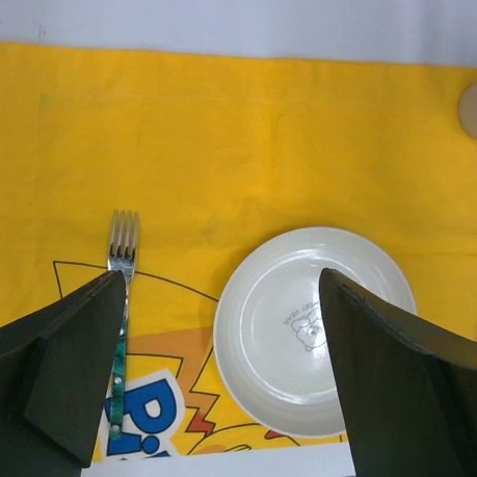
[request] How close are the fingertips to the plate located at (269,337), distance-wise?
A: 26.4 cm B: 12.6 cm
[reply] A: 26.4 cm
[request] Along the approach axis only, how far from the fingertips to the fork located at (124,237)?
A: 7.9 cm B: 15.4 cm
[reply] B: 15.4 cm
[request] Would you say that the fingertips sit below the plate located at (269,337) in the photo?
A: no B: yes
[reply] A: no
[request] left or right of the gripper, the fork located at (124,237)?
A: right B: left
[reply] B: left
